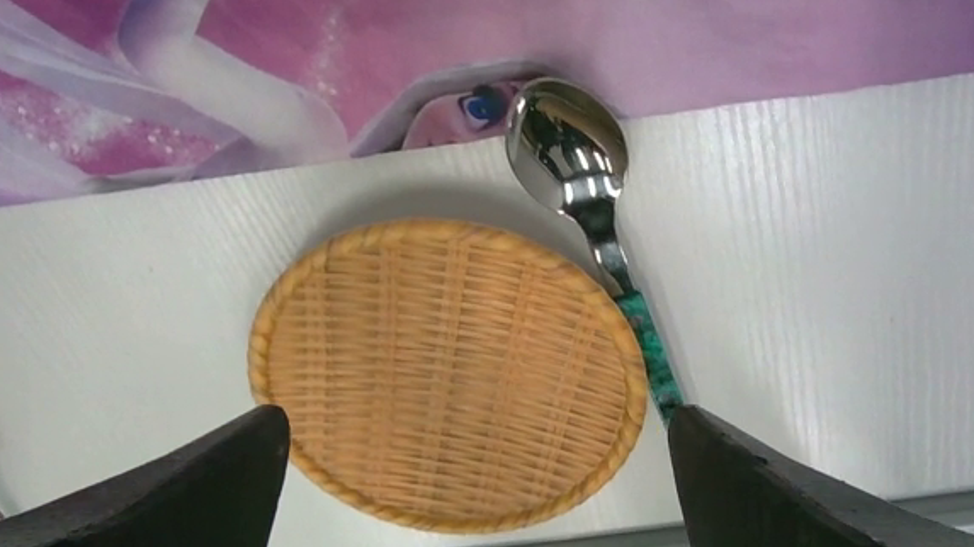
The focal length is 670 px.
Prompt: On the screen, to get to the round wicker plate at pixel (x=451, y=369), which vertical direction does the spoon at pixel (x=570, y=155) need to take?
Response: down

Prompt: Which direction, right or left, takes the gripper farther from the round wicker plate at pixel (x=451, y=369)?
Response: right

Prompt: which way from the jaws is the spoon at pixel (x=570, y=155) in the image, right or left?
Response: right

